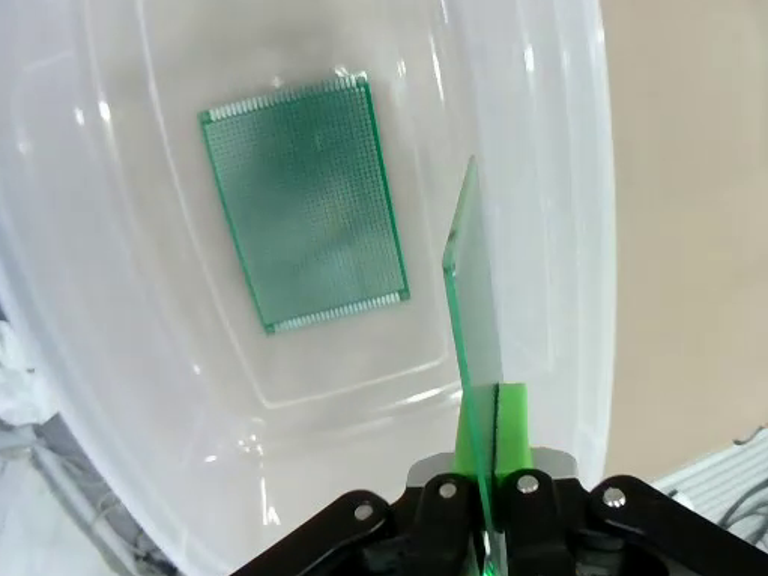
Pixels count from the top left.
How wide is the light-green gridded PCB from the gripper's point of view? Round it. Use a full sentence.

The real width of the light-green gridded PCB is roughly 8 centimetres.

